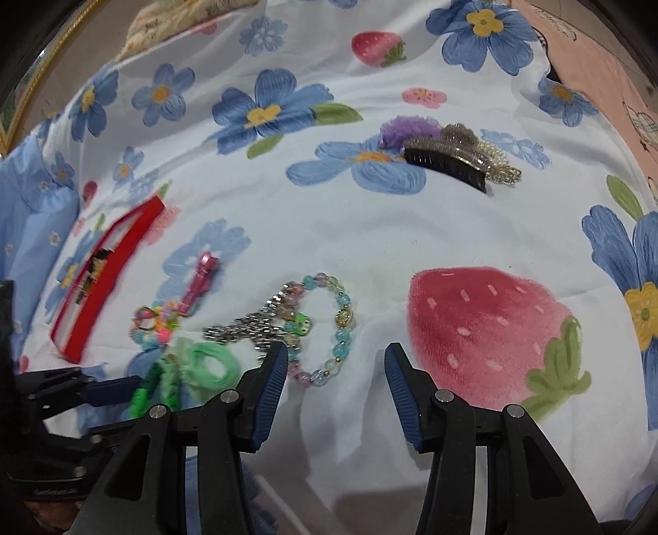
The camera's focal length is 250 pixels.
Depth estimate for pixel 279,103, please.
About 41.5 cm.
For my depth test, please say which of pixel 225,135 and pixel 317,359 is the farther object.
Pixel 225,135.
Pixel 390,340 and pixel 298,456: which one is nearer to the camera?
Pixel 298,456.
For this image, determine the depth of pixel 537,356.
About 9.9 cm.
